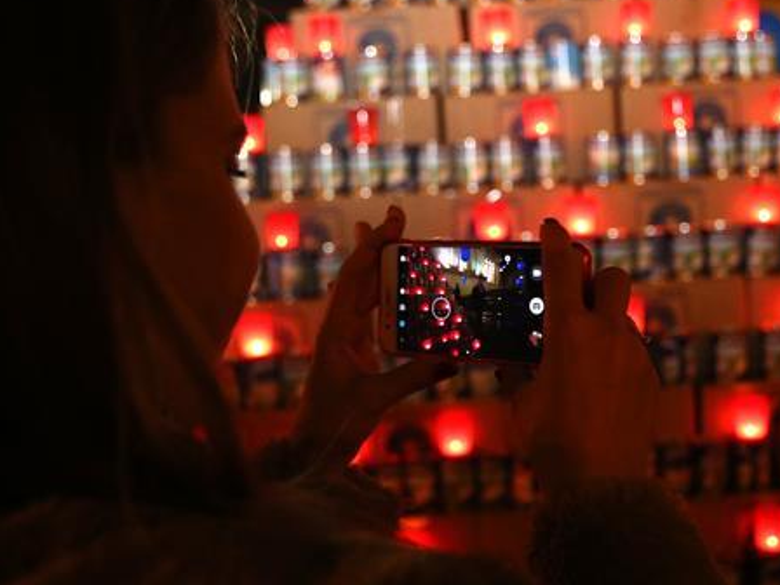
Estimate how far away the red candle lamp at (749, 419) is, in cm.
333.6
